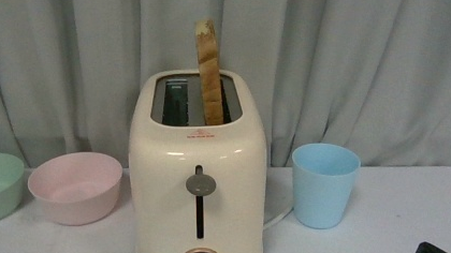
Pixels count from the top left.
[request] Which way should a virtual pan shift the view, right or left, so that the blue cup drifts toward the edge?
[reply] left
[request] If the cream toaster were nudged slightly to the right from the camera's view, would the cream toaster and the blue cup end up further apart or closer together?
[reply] closer together
